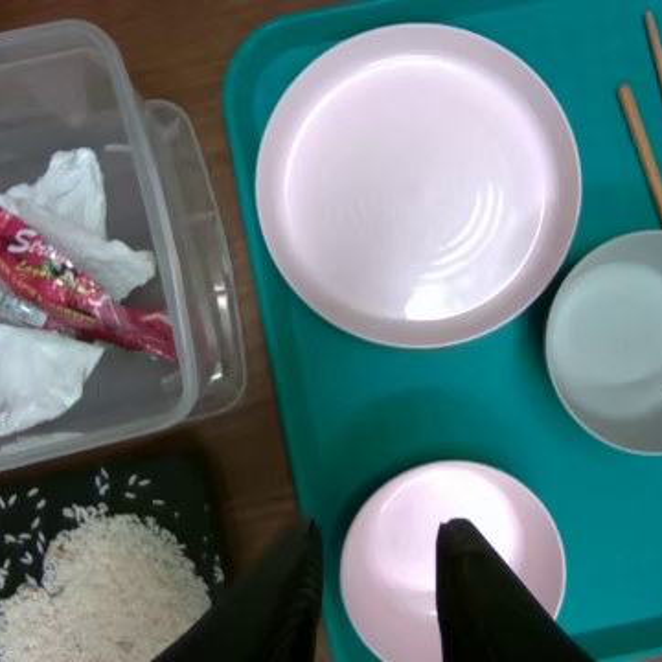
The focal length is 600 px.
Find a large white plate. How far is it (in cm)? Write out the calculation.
Position in the image: (420, 162)
Endpoints: (256, 185), (580, 185)
Apparent size = 580 − 256 = 324 px
Physical size ≈ 18.8 cm
Distance = focal length × physical size ÷ apparent size = 600 × 18.8 ÷ 324 = 34.8 cm
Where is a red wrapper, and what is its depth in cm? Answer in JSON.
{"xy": [39, 293], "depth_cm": 30.8}
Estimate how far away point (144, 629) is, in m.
0.355
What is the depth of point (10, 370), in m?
0.340
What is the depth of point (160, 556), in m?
0.358
